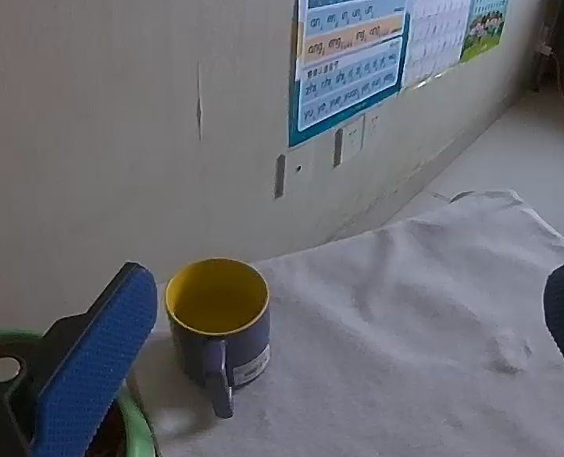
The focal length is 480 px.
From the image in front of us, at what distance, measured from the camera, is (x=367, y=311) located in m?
0.474

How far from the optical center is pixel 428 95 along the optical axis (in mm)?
1210

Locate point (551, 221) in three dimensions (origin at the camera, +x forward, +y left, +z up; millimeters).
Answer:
(1304, -815, -7)

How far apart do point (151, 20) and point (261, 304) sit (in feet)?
1.150

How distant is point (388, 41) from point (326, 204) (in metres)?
0.374

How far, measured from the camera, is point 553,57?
2.023 metres

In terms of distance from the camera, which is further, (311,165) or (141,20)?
(311,165)

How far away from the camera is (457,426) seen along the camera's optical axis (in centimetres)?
36.6

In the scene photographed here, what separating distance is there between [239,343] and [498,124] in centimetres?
180.5

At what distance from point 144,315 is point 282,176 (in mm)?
760

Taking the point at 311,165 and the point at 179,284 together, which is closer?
the point at 179,284

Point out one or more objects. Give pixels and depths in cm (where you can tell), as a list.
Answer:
- white cloth (390, 391): 39.9 cm
- dark blue mug (219, 333)

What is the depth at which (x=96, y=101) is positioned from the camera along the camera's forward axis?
20.07 inches

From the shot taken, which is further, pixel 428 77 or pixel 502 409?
pixel 428 77

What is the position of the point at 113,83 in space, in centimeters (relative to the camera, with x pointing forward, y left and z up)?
(51.6, 20.0, 15.9)

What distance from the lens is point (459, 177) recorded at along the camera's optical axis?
1503 mm

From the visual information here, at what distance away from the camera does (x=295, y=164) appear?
2.850 ft

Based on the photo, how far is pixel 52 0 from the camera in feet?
1.340
